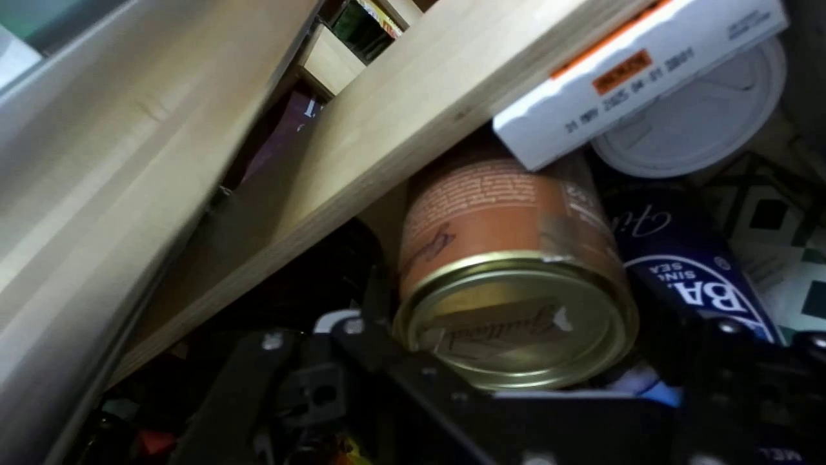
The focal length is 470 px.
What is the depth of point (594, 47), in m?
0.127
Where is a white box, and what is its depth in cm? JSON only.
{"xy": [639, 77], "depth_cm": 12.6}
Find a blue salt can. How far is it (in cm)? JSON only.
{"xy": [690, 252], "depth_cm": 18.3}
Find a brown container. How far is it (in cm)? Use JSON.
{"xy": [477, 213], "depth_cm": 14.2}
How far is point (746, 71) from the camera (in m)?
0.160
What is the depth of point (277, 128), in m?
0.462
